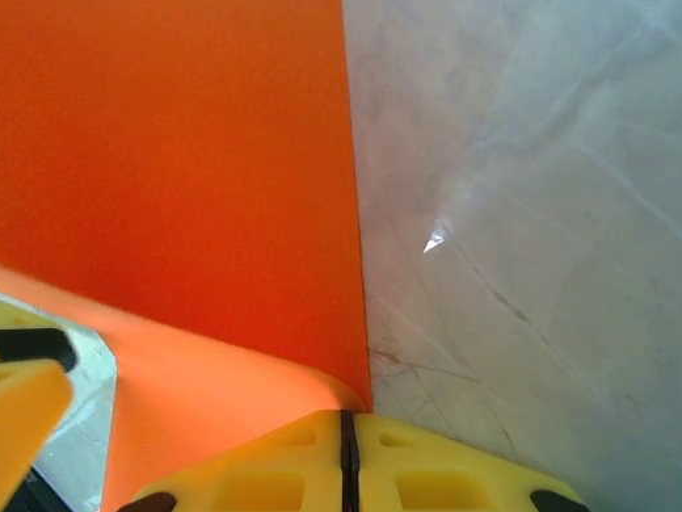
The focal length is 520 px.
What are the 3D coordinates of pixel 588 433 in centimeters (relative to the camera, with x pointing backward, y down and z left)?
(-6.2, 2.1, -3.0)

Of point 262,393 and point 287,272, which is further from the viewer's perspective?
point 262,393

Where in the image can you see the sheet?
[154, 122]

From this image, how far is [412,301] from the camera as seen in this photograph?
0.231ft

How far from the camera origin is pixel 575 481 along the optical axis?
0.218 feet

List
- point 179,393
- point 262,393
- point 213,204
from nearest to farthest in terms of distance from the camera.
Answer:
1. point 213,204
2. point 262,393
3. point 179,393

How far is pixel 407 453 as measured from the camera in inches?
2.87

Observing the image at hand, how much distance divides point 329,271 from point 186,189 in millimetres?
26

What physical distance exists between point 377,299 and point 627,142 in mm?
40

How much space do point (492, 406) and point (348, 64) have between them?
0.157 feet

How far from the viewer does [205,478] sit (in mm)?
67

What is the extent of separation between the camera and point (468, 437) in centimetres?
7.5

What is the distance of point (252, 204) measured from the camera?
77 millimetres

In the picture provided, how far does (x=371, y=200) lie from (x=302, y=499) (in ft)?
0.14

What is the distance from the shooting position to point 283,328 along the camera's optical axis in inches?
3.39

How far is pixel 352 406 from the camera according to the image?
89 millimetres

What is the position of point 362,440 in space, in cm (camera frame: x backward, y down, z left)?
(-7.7, 2.7, -0.3)

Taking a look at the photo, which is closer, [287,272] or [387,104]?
[387,104]
